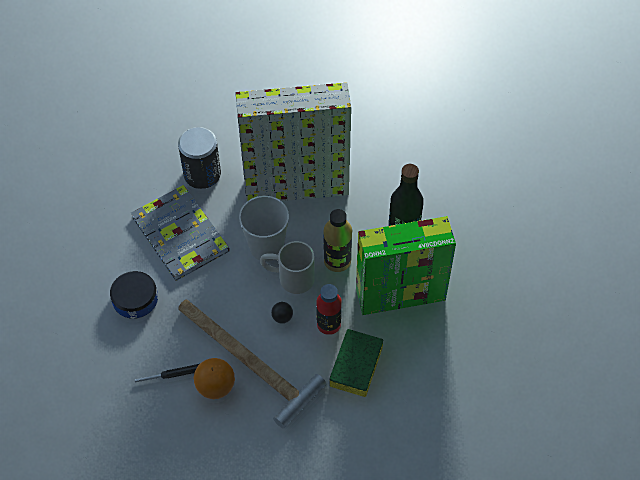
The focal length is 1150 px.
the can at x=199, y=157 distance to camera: 217 cm
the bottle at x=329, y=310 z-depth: 202 cm
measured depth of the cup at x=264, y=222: 218 cm
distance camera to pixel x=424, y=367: 206 cm
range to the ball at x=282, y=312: 207 cm
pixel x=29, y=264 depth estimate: 217 cm
